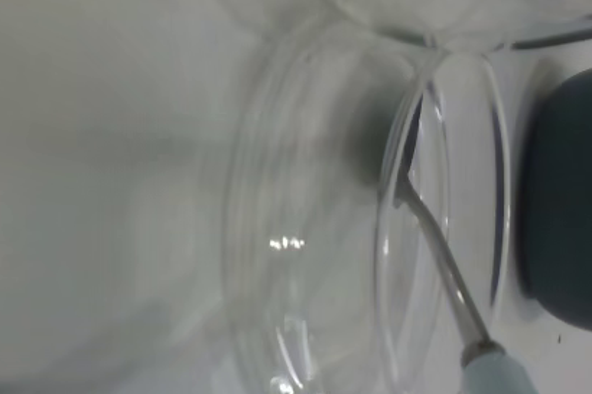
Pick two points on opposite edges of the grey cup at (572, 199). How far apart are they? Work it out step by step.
Actual size ~ 8.8 cm
Opposite edges: (572, 77), (572, 324)
Apparent size = 324 - 77 = 247 px
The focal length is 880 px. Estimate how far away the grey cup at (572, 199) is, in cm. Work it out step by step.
Depth = focal length * actual size / apparent size = 880 * 8.8 / 247 = 31.4 cm
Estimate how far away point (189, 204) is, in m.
0.15
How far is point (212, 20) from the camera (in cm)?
14.9
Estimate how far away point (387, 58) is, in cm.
20.3
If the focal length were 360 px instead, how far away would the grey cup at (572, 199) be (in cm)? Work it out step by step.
Depth = focal length * actual size / apparent size = 360 * 8.8 / 247 = 12.8 cm
